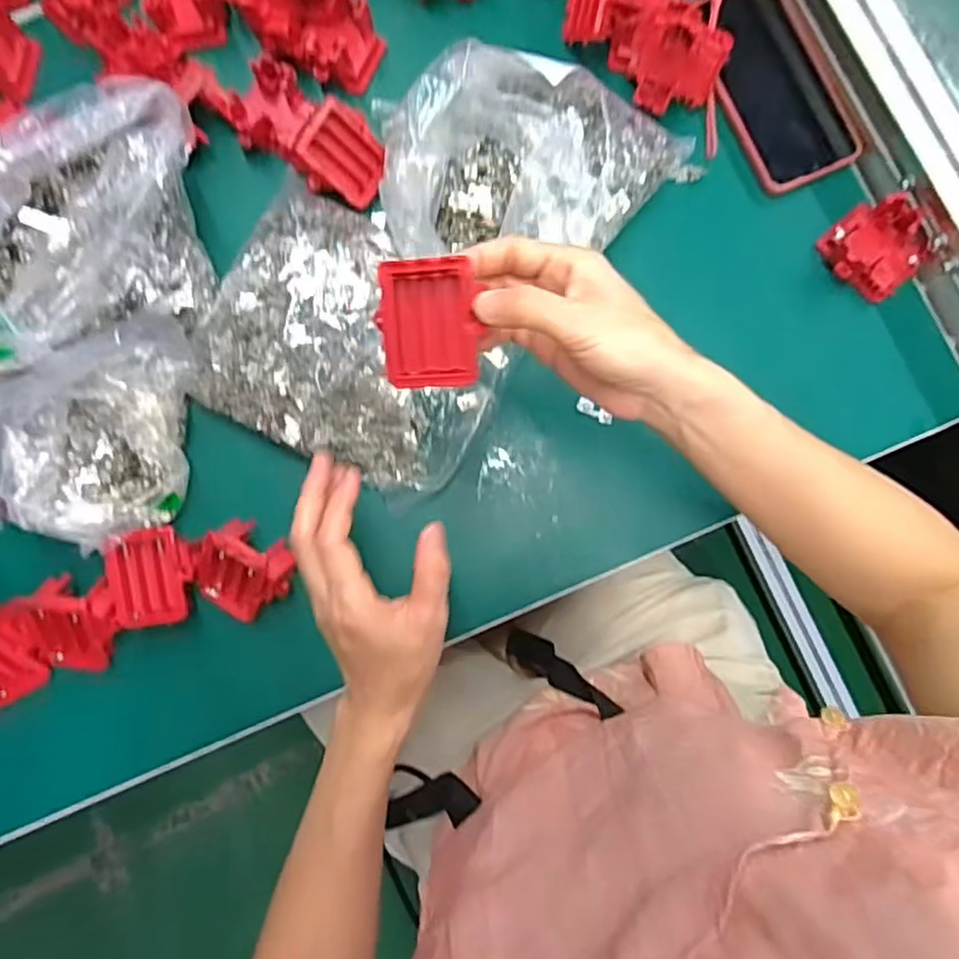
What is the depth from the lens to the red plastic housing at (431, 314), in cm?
35.3
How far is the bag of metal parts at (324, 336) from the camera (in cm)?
47.6
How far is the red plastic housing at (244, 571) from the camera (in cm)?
46.5
